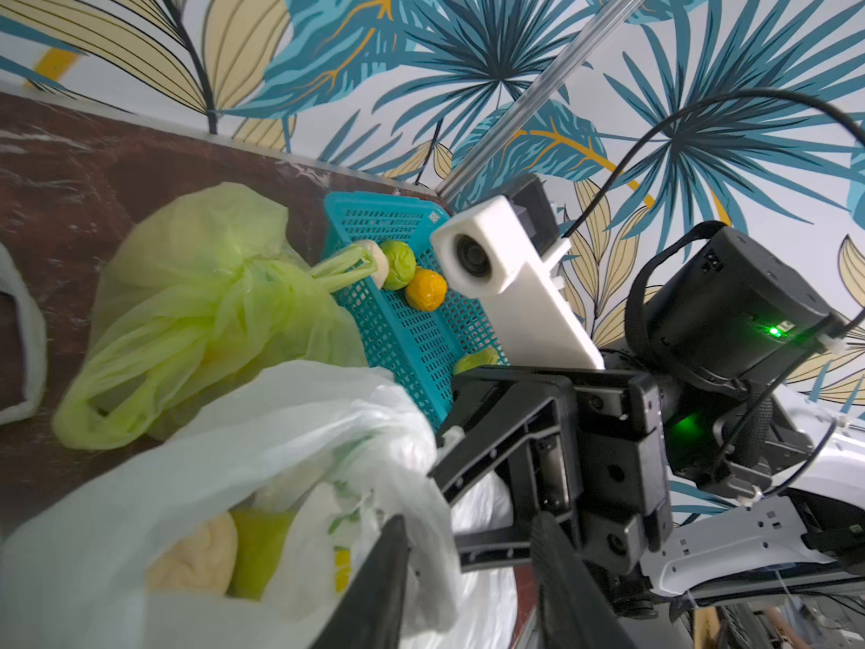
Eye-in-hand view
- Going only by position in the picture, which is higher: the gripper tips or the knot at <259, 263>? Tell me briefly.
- The knot at <259, 263> is higher in the picture.
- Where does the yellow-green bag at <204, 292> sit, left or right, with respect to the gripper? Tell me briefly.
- From what I can see, left.
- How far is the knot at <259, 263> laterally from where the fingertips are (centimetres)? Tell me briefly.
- 15.9 cm to the left to line up with the knot at <259, 263>.
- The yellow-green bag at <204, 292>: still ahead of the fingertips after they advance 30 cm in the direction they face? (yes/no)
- no
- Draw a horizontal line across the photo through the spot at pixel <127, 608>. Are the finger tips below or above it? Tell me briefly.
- The finger tips appear above the spot at pixel <127, 608> in the photo.
